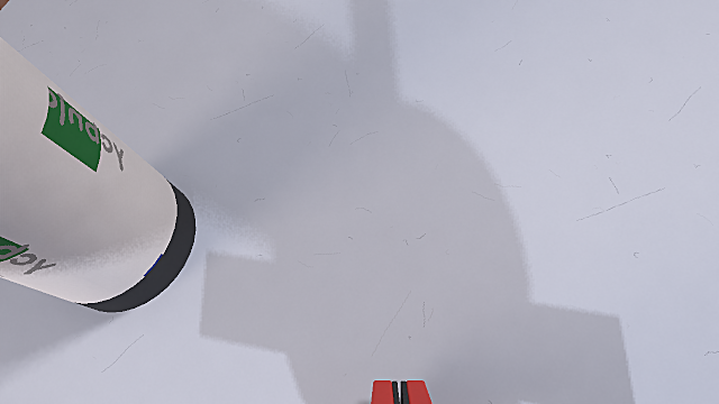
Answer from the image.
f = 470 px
### Quick one: depth of the surface at (x=452, y=247)?
17 centimetres

### In this picture, how far from the camera is the surface at (x=592, y=71)?
19 centimetres

### Could you check if the surface at (x=120, y=57) is closer to the camera than 50 centimetres? (Y/N)
Y

### depth from camera for the surface at (x=566, y=360)
15 centimetres

### Depth estimate for the surface at (x=139, y=389), please.
17 centimetres

